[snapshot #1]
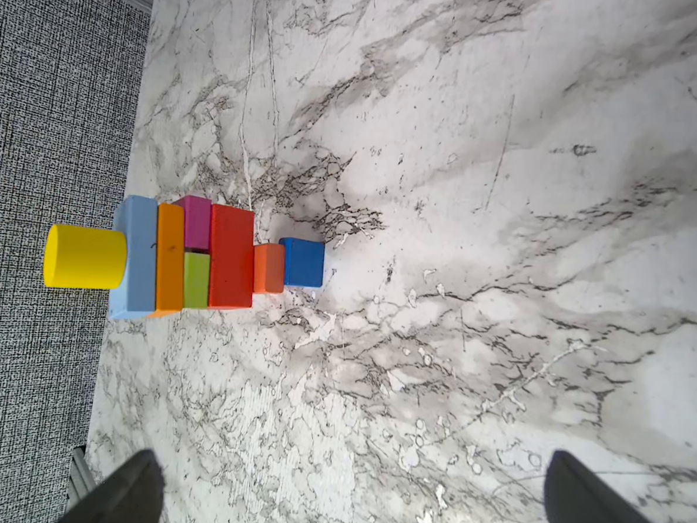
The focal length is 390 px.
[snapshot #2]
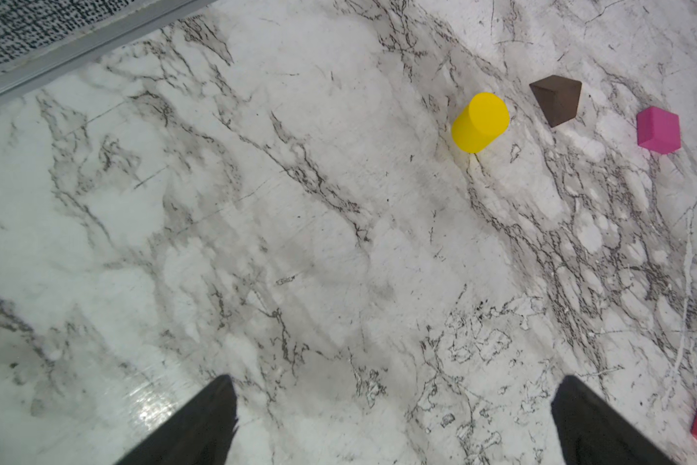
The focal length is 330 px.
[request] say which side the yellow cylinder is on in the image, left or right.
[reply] Right.
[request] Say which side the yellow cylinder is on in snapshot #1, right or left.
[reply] Left.
